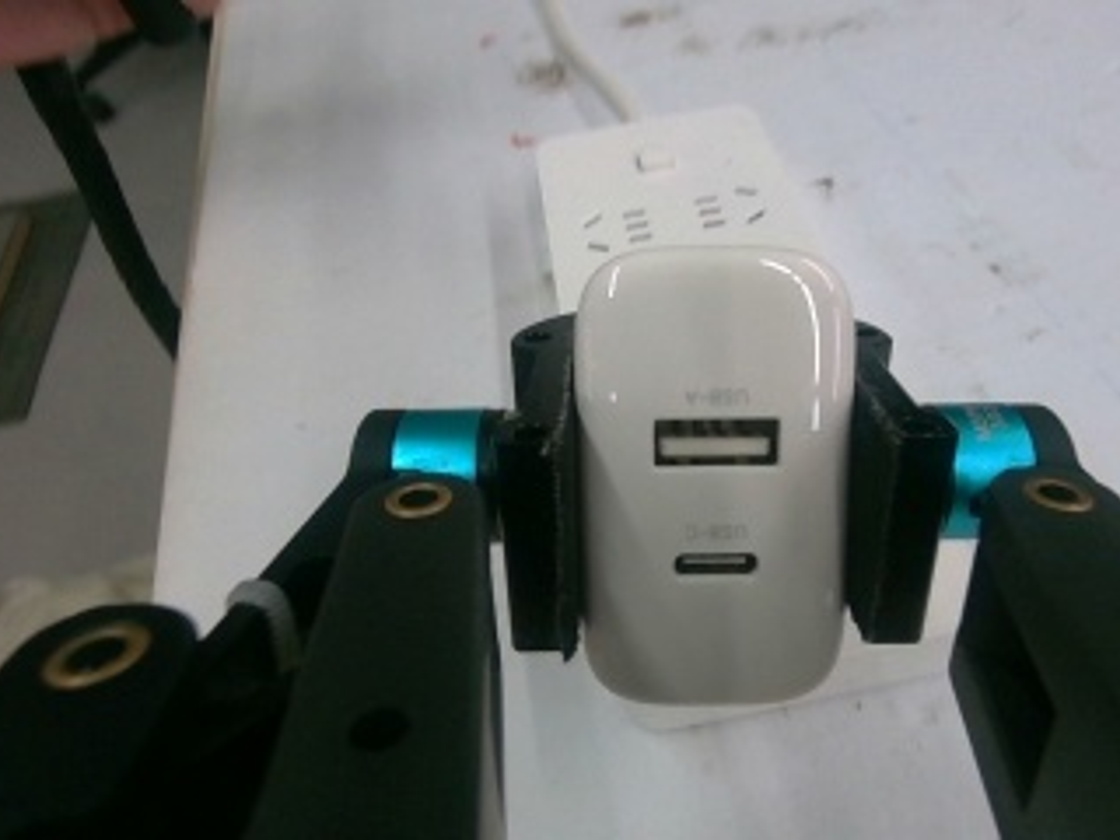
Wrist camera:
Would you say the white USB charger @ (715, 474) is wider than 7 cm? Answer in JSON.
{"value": false}
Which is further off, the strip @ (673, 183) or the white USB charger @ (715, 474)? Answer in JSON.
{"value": "strip"}
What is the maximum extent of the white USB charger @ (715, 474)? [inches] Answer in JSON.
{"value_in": 2.3}
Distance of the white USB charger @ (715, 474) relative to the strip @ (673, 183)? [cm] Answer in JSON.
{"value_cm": 19.7}
